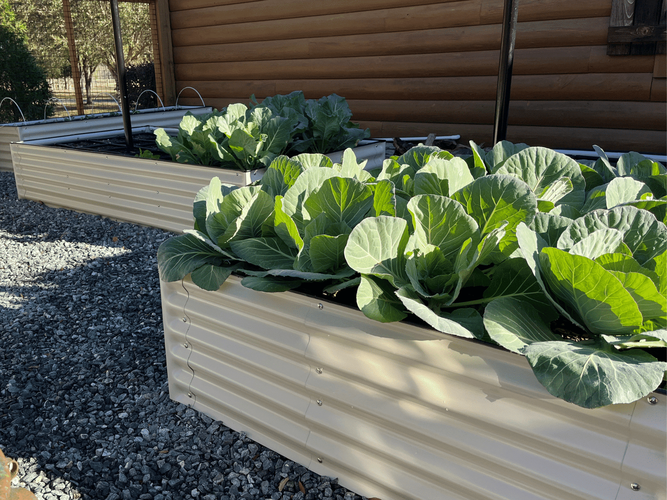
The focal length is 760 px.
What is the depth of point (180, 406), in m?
1.80
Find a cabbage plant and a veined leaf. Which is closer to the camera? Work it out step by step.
Cabbage plant: pixel (278, 225), depth ≈ 166.0 cm
Veined leaf: pixel (532, 260), depth ≈ 146.1 cm
Comparison: 146.1 < 166.0
Closer to the camera: veined leaf
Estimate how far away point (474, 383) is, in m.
1.48
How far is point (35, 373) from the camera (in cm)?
191.9
